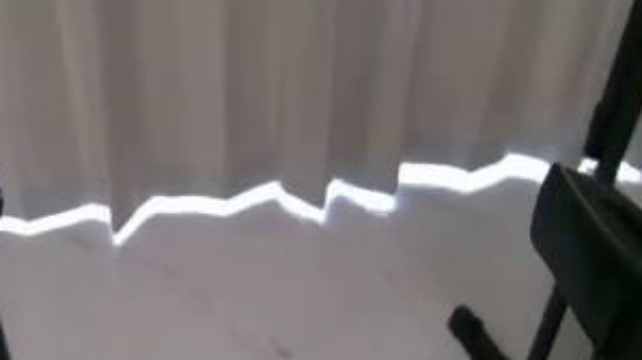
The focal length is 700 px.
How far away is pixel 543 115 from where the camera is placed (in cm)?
170.5

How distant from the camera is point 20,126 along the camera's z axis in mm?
1297

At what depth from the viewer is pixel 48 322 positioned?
3.826 ft

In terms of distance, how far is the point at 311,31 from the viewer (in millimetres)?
1377

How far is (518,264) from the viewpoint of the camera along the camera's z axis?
1452 mm

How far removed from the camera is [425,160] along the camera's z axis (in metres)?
1.677

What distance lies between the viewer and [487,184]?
1710mm

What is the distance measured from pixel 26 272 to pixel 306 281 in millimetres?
540

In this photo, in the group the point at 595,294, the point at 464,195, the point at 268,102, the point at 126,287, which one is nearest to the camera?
the point at 595,294

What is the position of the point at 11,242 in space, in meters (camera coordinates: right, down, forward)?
(-0.627, 0.127, 1.341)

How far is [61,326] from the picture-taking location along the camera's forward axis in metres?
1.164

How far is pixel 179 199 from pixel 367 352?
55.2 cm

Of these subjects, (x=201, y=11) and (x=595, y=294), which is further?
(x=201, y=11)

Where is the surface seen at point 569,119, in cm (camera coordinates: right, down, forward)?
(55.4, -13.4, 170.0)

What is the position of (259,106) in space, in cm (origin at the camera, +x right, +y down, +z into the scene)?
(-13.1, -15.1, 146.1)

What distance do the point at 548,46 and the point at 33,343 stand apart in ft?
4.042

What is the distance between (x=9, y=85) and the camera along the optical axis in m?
1.250

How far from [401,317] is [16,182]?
2.609 feet

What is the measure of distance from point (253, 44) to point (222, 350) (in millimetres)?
599

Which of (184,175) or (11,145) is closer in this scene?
(11,145)

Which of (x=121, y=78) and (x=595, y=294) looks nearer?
(x=595, y=294)

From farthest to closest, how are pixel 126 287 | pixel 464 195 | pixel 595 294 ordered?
pixel 464 195 → pixel 126 287 → pixel 595 294

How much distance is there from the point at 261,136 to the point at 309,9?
0.291 metres
